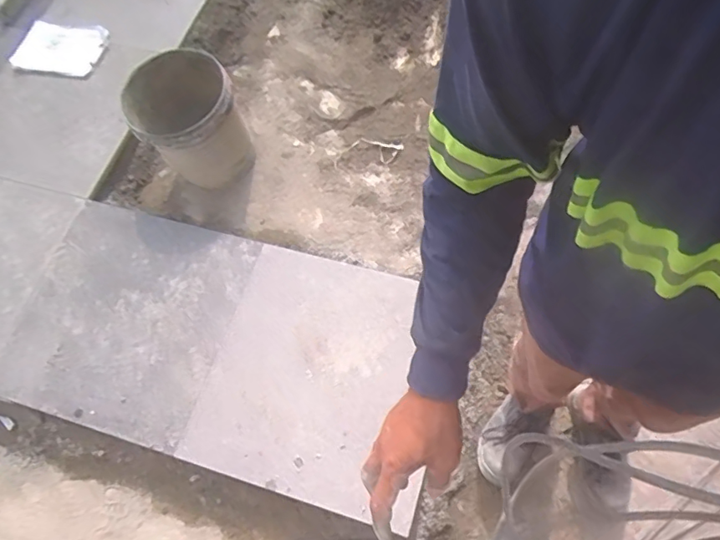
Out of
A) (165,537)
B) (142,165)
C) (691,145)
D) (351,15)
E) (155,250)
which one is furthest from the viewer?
(351,15)

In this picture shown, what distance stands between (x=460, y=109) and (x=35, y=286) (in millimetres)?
1552

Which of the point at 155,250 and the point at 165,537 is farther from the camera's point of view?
the point at 155,250

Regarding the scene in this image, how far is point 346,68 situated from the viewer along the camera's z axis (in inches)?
71.31

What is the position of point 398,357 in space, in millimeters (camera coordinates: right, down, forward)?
(97, 219, 1273)

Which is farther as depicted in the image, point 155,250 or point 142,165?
point 142,165

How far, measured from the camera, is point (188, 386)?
1338 mm

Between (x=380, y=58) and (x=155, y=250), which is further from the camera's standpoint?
(x=380, y=58)

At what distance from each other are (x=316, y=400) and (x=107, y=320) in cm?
64.3

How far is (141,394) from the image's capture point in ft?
4.388

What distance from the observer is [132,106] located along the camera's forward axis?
1456 mm

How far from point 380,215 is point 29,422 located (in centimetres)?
110.3

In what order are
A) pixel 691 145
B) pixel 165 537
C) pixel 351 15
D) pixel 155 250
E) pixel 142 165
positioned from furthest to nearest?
1. pixel 351 15
2. pixel 142 165
3. pixel 155 250
4. pixel 165 537
5. pixel 691 145

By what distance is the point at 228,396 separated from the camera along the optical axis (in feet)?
4.233

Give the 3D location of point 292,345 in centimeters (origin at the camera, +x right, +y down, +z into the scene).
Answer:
(-17.0, 19.2, 130.3)

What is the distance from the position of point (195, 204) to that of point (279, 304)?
0.540 metres

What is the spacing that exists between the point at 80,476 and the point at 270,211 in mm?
891

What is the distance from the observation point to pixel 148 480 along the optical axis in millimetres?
1320

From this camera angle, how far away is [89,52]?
72.62 inches

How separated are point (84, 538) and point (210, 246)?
2.652ft

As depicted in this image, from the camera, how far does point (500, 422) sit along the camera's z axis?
1208mm

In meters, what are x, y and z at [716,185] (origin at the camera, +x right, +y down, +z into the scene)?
(0.164, -0.039, 0.226)

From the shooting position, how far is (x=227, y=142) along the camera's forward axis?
4.976ft
